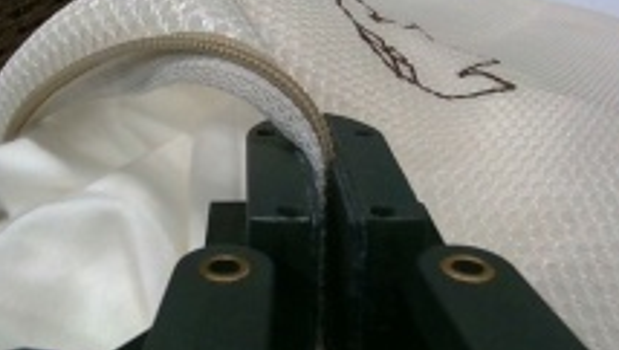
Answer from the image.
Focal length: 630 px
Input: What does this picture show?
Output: A dark gripper is pinching the edge of a white textured fabric with a tan cord-like trim, next to some smooth white fabric.
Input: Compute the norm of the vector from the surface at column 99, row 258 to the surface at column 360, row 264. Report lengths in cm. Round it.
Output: 8
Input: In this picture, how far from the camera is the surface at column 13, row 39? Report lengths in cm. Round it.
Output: 30
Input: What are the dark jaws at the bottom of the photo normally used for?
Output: They are used to grasp and hold things.
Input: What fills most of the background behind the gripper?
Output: Pale, textured fabric
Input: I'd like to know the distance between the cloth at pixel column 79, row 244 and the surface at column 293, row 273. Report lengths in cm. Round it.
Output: 8
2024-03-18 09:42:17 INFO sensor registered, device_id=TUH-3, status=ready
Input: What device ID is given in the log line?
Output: The device ID is TUH-3.
